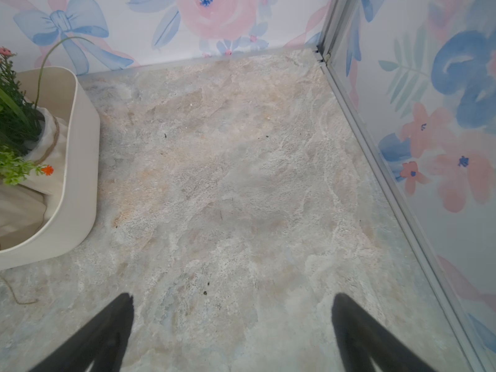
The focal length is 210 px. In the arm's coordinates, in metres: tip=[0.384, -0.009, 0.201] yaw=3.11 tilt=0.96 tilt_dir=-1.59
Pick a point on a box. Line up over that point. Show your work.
Box: at (79, 161)
Where the gripper would land: (238, 306)
Error right in the image ≈ -0.210 m
Error up in the image ≈ 0.155 m
Image right, in the arm's axes = (cos(yaw), sin(yaw)) = (cos(3.11), sin(3.11)) = (-1.000, 0.032)
Image up, in the arm's axes = (-sin(yaw), cos(yaw)) = (-0.032, -1.000)
Move = error right * image right + error up * image up = -0.210 * (-1.000, 0.032) + 0.155 * (-0.032, -1.000) = (0.205, -0.162) m
New position = tip + move = (0.384, -0.009) + (0.205, -0.162) = (0.589, -0.171) m
Distance to move = sqrt(0.205^2 + (-0.162)^2) = 0.261 m
Lined up to begin with (within 0.02 m)? 0.261 >= 0.02, so no
